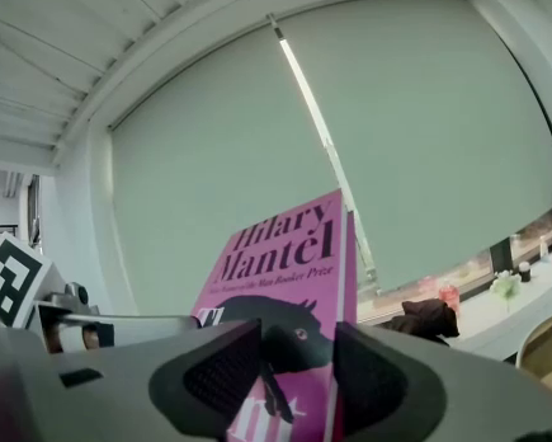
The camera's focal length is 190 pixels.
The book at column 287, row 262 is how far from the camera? about 13.5 cm
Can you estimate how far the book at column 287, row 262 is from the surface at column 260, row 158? about 95.4 cm
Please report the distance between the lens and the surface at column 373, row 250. about 80.1 cm
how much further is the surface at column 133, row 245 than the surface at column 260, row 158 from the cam about 32.4 cm
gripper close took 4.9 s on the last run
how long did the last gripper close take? 4.9 s
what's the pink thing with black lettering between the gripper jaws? a book
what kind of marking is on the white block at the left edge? black and white square marker pattern
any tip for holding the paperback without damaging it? grip it gently across the covers, keep it closed
